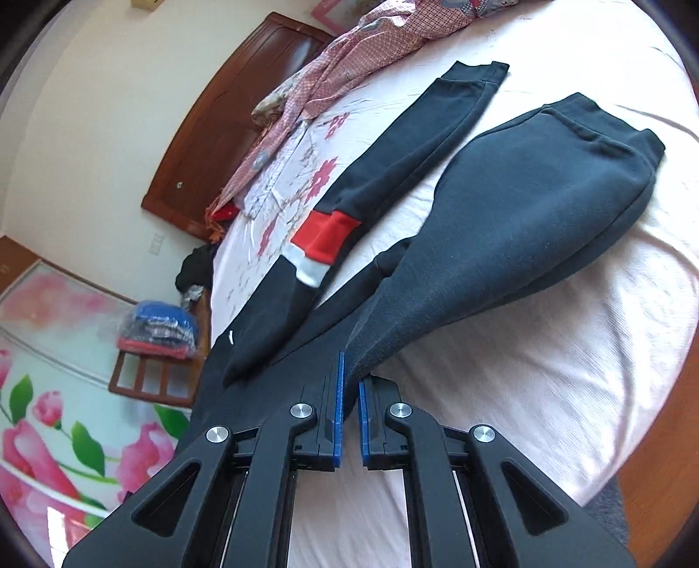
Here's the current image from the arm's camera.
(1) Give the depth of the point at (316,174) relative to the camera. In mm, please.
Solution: ~578 millimetres
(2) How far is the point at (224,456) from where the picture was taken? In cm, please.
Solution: ~5.6 centimetres
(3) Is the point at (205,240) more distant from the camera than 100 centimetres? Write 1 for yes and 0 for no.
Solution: 1
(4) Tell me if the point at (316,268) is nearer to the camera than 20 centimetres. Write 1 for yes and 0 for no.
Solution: 0
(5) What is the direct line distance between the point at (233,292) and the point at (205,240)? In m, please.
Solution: ~1.204 metres
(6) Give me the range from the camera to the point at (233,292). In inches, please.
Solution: ~30.3 inches
